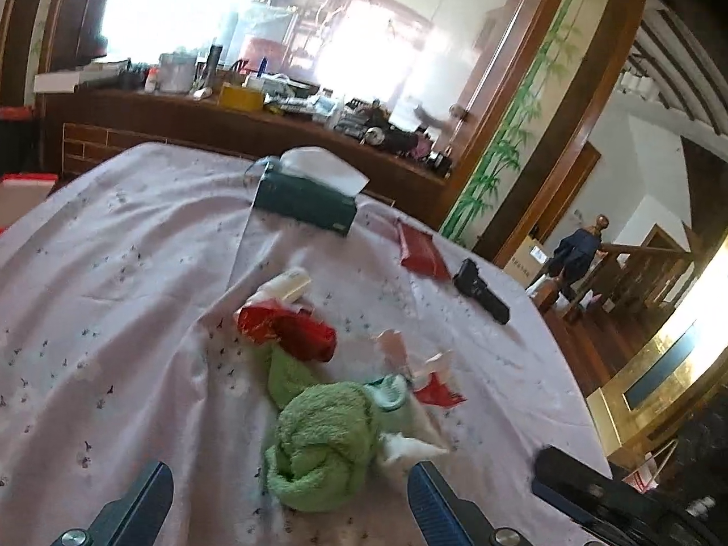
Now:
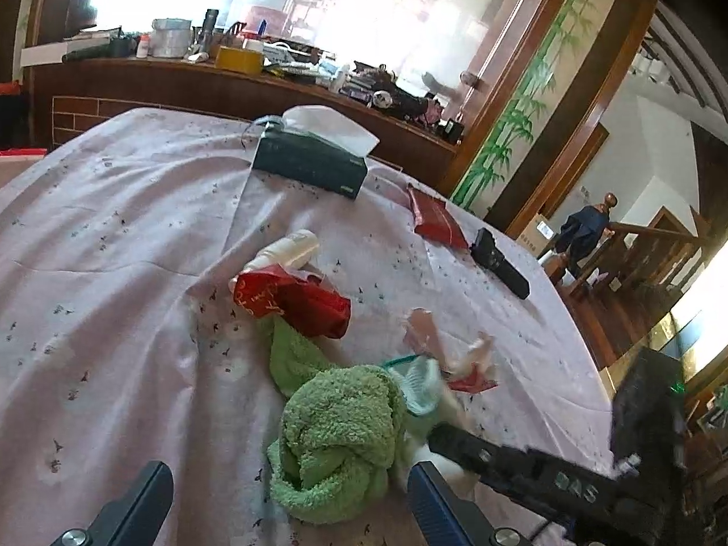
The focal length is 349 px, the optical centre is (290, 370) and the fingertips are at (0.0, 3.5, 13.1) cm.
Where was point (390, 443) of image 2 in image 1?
[364, 442]
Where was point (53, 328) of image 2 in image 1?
[82, 347]
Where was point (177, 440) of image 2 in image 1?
[191, 442]
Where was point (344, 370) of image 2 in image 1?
[328, 386]
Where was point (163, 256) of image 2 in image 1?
[176, 289]
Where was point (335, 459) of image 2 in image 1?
[319, 455]
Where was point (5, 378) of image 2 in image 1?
[39, 388]
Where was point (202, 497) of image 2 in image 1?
[210, 490]
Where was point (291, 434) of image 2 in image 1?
[284, 436]
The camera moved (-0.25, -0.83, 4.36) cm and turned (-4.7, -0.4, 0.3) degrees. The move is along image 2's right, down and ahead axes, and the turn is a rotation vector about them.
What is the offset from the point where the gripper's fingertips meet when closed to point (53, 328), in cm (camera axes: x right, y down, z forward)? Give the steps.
Match in image 1: (82, 347)
Lens distortion: too large to triangulate
Depth: about 19.4 cm
Right of the camera: about -15.9 cm
Down from the camera: about -2.8 cm
Offset = (right, down, depth) - fingertips = (-15.9, -2.8, 19.4) - (0.0, 3.5, 13.1) = (-15.9, -6.3, 6.3) cm
Between the fingers? no
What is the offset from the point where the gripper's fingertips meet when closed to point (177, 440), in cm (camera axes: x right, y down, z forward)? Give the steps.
Match in image 1: (191, 442)
Lens distortion: small
Corrected for the turn = (191, 442) rotated by (4.7, 0.4, -0.3) degrees = (195, 413)
Parallax in y = 413 - 440 = -27 px
Pixels from centre = 413 - 370 = 43 px
Depth = (focal length * move down - pixels from centre * move ahead) / parallax = (349 * (-0.83) - 43 * 4.36) / (-27) = (-289.67 - 187.48) / (-27) = -477.15 / (-27) = 17.7 cm
Right of the camera: about -6.1 cm
Down from the camera: about 3.8 cm
Offset = (right, down, depth) - fingertips = (-6.1, 3.8, 17.7) - (0.0, 3.5, 13.1) = (-6.1, 0.3, 4.6) cm
Between the fingers? no
